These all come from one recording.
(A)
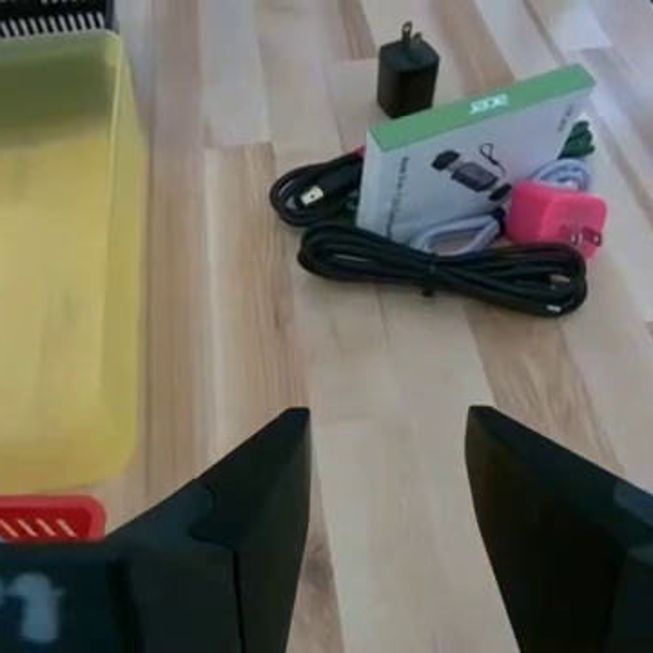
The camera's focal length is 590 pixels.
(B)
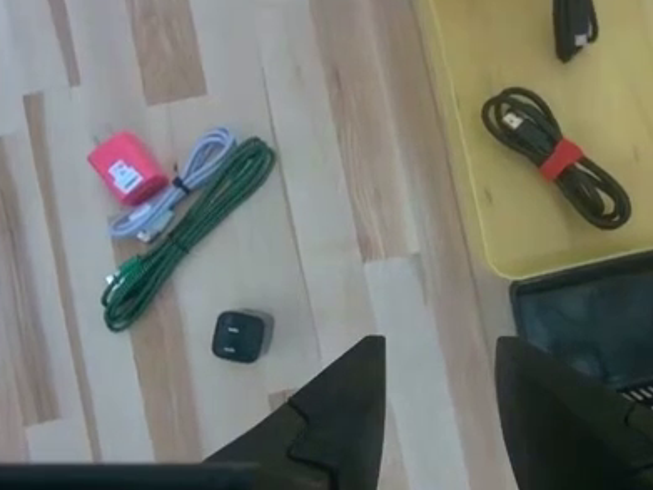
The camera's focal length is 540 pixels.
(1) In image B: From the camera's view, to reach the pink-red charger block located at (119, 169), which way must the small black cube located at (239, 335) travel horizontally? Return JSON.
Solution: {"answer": "left"}
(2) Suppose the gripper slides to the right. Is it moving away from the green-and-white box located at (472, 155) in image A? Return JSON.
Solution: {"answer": false}
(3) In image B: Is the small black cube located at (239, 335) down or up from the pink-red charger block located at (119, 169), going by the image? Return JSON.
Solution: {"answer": "down"}
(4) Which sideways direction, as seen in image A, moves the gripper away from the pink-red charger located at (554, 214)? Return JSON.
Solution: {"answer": "left"}
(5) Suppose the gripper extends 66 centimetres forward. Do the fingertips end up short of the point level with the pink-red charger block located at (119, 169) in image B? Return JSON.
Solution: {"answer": false}
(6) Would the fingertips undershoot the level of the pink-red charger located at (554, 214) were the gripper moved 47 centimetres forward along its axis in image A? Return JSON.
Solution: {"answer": false}
